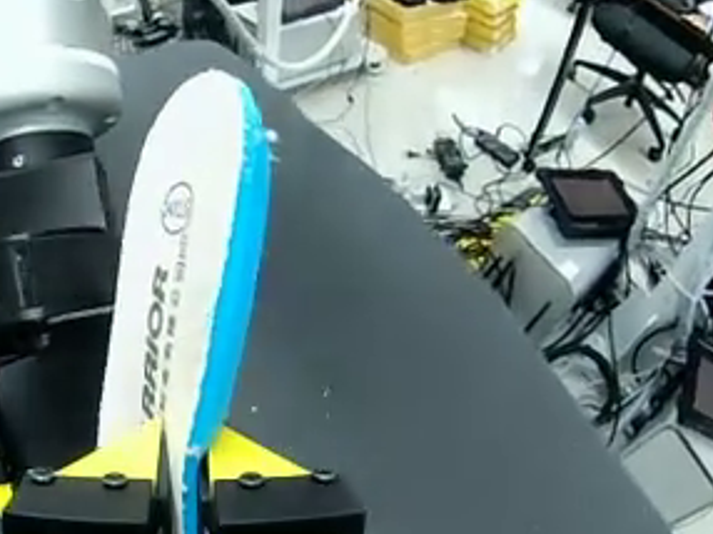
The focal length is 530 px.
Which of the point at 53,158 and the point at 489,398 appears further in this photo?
the point at 489,398

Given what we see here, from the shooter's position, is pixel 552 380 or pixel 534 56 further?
pixel 534 56

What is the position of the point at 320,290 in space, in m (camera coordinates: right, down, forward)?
(-0.024, 0.016, 0.357)

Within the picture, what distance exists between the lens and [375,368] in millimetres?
328

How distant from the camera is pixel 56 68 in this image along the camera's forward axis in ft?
0.578

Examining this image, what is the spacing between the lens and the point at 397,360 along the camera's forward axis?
0.335 meters

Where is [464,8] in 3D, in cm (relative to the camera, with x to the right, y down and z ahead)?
(57.6, -115.4, 222.3)

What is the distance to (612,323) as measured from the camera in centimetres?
117.0

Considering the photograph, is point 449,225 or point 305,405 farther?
point 449,225

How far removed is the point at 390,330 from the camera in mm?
348

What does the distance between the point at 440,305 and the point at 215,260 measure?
0.287 metres

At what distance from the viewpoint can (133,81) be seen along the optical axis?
48.3 centimetres

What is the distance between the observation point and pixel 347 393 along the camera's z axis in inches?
12.37

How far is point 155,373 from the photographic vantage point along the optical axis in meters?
0.108

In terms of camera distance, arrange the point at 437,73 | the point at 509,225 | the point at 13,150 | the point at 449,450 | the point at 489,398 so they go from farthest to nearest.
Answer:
the point at 437,73, the point at 509,225, the point at 489,398, the point at 449,450, the point at 13,150

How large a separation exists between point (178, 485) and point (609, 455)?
0.321 metres

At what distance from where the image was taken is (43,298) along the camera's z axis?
148 millimetres

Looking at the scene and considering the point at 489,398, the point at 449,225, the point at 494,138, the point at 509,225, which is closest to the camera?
the point at 489,398

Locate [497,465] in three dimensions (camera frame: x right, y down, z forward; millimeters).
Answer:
(93, 119, 302)

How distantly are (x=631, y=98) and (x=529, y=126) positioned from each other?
2.640 feet

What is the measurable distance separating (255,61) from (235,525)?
166.3cm

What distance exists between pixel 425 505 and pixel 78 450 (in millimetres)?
198

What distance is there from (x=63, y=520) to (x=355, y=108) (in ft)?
6.208
